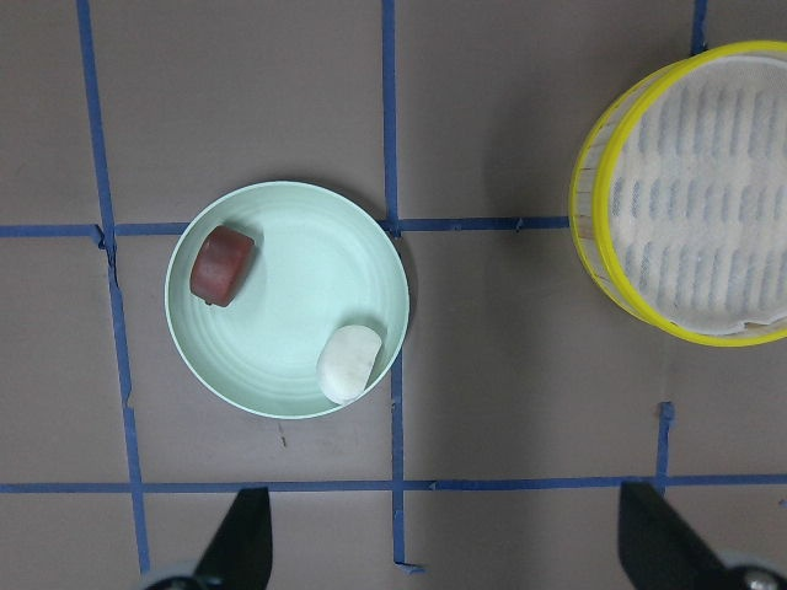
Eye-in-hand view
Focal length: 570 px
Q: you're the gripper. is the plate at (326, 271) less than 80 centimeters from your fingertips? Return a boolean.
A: true
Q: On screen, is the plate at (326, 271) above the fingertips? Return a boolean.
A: true
